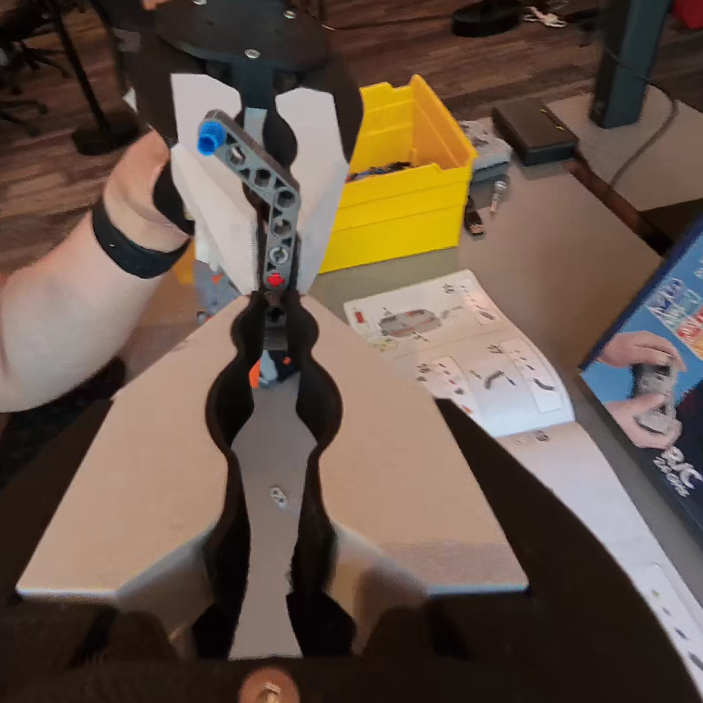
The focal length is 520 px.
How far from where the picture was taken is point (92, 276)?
1.156ft

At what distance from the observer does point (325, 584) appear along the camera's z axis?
7.6 centimetres

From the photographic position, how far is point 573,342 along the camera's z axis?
1.449 feet

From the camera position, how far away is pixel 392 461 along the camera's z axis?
3.31 inches

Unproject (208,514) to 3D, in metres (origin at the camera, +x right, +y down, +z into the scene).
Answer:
(-0.021, 0.023, 0.072)

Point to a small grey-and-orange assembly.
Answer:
(273, 368)

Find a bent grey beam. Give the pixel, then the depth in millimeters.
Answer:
(284,199), 129 millimeters

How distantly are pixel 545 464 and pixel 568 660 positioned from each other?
318mm

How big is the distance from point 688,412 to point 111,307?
14.83 inches

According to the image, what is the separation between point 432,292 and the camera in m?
0.498

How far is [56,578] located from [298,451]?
1.095 ft

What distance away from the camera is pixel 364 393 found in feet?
0.319

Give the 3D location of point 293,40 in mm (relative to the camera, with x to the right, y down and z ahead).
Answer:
(-27, -131, 213)

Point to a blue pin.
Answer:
(209,136)

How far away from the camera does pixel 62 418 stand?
40.5cm

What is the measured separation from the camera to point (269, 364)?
0.420 m

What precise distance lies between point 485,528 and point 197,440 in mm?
45
